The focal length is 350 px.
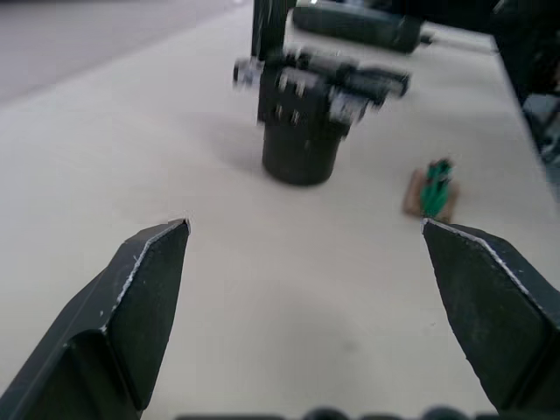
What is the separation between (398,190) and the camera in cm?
22.4

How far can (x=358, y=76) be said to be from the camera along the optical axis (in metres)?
0.192

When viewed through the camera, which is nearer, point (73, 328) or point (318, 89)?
point (73, 328)

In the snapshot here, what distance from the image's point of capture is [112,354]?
59mm

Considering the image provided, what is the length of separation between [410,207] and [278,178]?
8.2cm

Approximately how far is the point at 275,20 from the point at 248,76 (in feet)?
0.104

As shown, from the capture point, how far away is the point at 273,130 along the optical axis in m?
0.197

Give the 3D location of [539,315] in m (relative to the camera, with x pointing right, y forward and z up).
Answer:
(0.045, 0.059, -0.019)

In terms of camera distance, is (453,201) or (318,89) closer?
(318,89)

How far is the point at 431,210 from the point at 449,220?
0.012m

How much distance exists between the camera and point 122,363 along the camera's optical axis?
6.1 centimetres

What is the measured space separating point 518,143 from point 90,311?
0.334 m

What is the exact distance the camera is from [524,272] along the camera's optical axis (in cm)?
6.7

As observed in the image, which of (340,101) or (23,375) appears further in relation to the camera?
(340,101)

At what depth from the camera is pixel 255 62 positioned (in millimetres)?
191

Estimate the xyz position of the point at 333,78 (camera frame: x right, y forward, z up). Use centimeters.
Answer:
(2.9, 18.7, 7.0)

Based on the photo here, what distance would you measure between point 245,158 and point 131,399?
18.3 centimetres

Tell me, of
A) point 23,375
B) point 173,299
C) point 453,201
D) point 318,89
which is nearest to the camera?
point 23,375

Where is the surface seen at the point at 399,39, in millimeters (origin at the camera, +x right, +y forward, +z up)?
(157, 449, 219)

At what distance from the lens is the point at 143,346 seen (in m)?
0.068

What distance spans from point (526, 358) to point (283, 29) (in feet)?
0.604

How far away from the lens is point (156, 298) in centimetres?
7.5

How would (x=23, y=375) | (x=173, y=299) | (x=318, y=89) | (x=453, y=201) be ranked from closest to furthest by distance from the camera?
1. (x=23, y=375)
2. (x=173, y=299)
3. (x=318, y=89)
4. (x=453, y=201)
